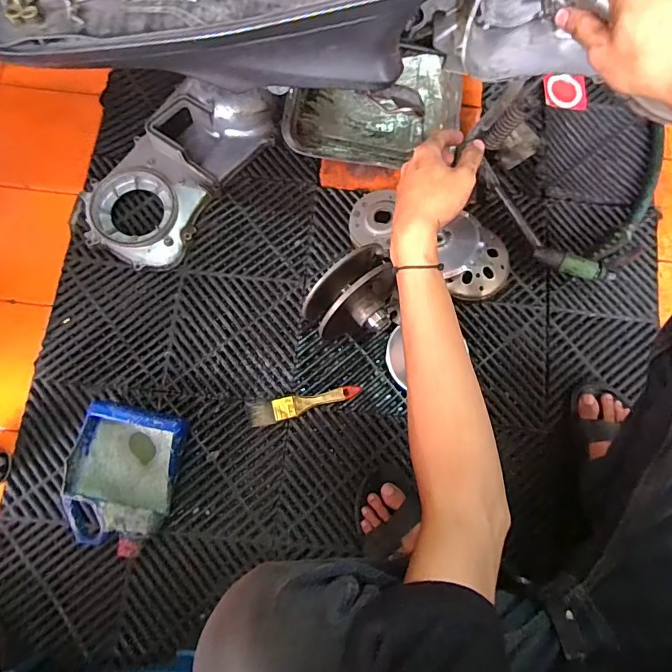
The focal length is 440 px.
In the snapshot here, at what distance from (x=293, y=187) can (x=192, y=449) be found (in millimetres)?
466

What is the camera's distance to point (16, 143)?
2.596 feet

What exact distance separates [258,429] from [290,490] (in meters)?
0.104

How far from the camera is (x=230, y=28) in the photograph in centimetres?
46.3

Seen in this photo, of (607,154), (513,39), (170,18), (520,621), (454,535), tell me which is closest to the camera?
(454,535)

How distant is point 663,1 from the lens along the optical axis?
31.2 centimetres

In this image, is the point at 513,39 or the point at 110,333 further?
the point at 110,333

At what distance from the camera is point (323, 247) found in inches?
29.53

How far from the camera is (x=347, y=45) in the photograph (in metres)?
0.484

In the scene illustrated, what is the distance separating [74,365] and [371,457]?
0.484 metres

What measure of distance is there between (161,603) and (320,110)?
0.816 meters

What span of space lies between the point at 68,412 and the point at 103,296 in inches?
7.40

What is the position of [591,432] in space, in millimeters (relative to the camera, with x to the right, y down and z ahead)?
(388, 146, 673)

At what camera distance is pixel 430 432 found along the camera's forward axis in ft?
1.246

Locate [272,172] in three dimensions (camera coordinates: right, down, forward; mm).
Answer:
(-110, -286, 776)

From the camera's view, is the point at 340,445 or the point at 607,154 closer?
the point at 340,445

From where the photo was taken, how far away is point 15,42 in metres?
0.506

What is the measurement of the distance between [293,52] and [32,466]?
672mm

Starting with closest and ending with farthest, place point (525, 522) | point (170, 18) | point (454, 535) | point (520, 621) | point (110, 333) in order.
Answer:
point (454, 535), point (520, 621), point (170, 18), point (525, 522), point (110, 333)

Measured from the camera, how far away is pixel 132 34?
49.2 cm

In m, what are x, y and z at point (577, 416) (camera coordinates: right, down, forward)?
(0.374, 0.125, 0.687)

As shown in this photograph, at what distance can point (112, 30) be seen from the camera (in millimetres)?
496
